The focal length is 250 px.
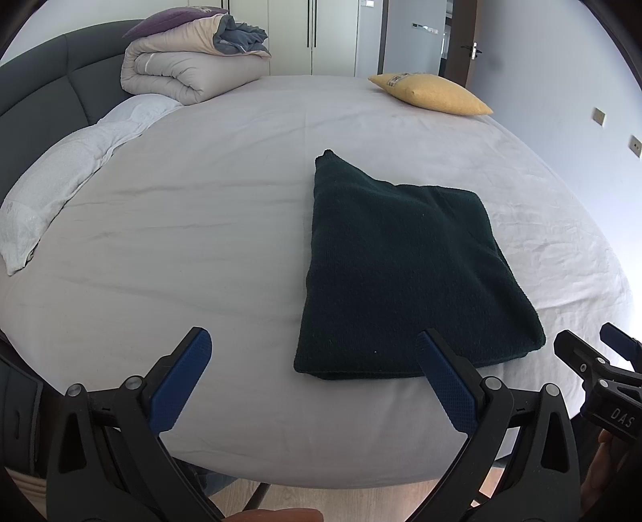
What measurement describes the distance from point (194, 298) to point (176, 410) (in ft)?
0.635

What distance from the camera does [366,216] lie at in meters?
0.234

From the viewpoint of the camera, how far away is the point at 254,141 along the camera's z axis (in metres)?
0.492

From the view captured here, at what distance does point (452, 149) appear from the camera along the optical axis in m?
0.500

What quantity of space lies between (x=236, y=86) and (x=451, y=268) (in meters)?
1.311

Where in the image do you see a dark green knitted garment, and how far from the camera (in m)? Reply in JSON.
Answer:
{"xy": [401, 273], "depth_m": 0.195}

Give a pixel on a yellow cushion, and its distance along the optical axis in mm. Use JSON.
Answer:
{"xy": [433, 94], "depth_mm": 646}

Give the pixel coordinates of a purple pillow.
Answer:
(170, 23)

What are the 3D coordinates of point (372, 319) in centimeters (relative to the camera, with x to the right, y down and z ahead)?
(4.3, 4.3, 17.2)

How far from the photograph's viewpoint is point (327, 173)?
0.299 m

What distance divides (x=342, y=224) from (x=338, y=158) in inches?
5.76

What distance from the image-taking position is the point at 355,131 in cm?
52.9

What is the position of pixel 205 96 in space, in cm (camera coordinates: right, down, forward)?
(-47.3, -71.6, 83.9)

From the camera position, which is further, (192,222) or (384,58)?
(384,58)

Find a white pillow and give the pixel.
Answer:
[68, 176]

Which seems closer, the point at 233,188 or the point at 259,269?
the point at 259,269

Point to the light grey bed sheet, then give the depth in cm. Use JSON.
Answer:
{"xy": [200, 224], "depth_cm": 31.9}

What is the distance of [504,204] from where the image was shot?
1.161 feet

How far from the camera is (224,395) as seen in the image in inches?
7.17

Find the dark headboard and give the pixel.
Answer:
(52, 76)

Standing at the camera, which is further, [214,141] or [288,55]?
[288,55]

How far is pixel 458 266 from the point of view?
19.9 cm

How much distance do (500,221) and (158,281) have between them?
50.5cm
